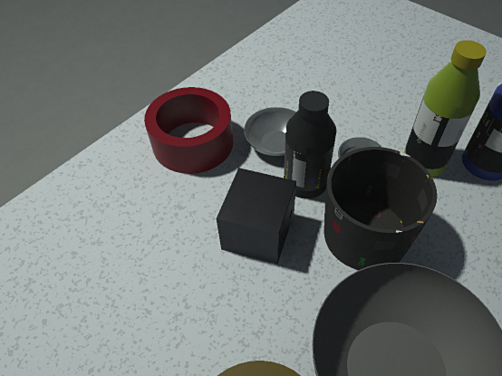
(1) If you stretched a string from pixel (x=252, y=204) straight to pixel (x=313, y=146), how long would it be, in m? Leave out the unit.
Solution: 0.087
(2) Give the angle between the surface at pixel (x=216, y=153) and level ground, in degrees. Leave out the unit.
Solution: 90
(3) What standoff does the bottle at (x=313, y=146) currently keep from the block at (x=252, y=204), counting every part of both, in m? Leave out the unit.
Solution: 0.024
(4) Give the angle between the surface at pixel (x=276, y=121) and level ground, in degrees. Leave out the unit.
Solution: 37
